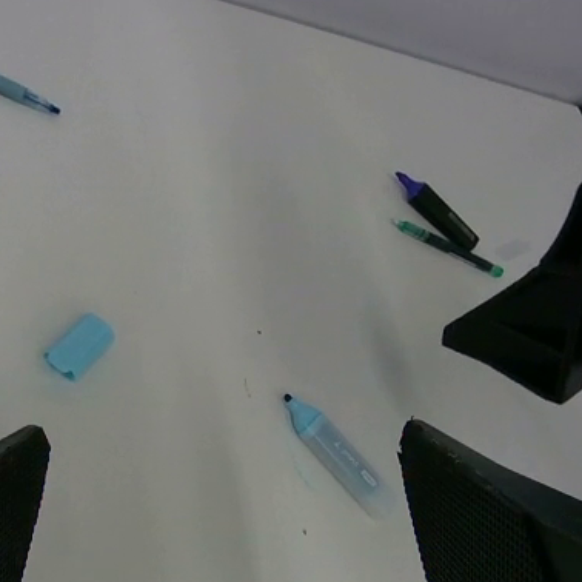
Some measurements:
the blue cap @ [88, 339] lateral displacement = 0.078 m to the left
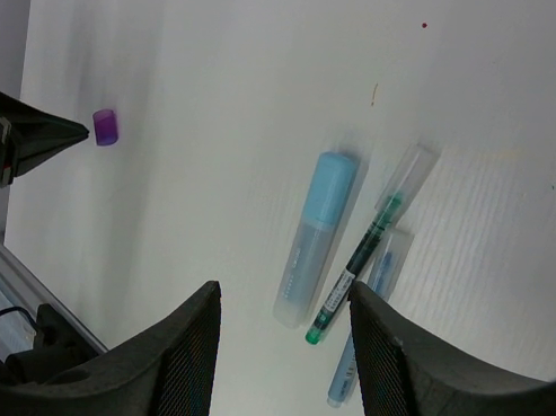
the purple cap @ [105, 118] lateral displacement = 0.175 m to the left
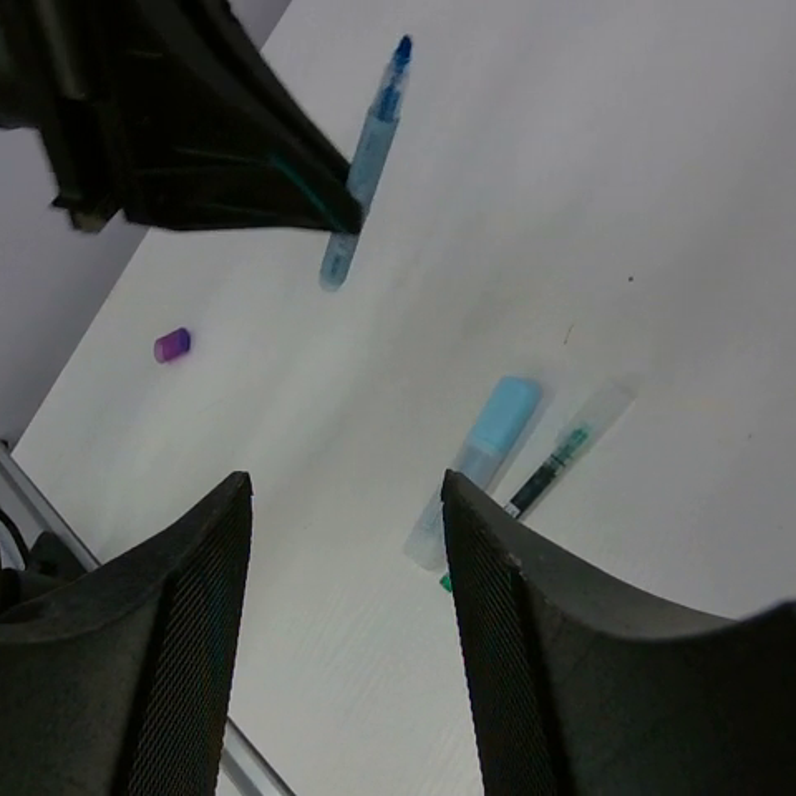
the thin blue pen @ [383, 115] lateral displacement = 0.013 m to the right
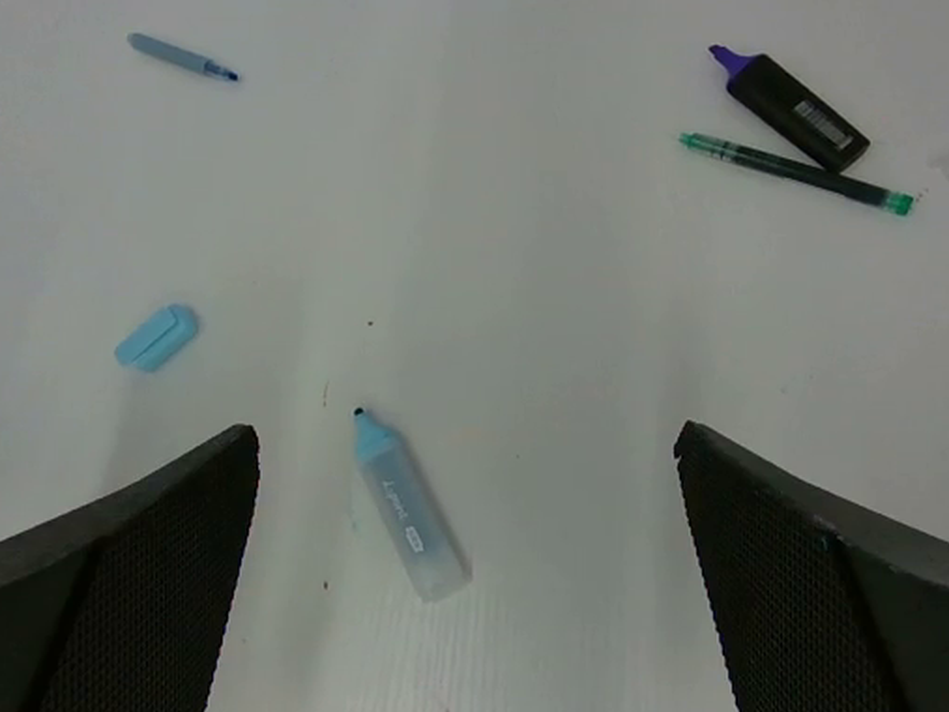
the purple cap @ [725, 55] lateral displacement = 0.139 m to the right
